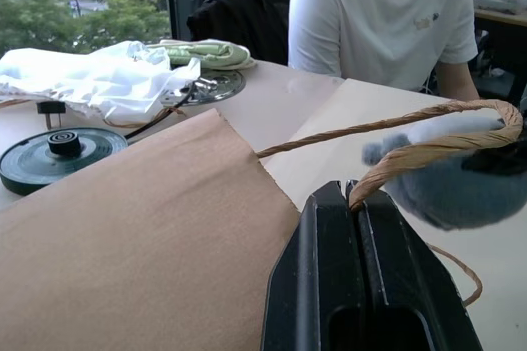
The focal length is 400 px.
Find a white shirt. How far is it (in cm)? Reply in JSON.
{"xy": [365, 23], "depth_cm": 82.9}
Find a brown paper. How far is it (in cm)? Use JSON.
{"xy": [131, 267], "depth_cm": 10.9}
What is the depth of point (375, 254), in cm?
6.7
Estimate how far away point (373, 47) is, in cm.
84.0
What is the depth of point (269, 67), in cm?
78.2
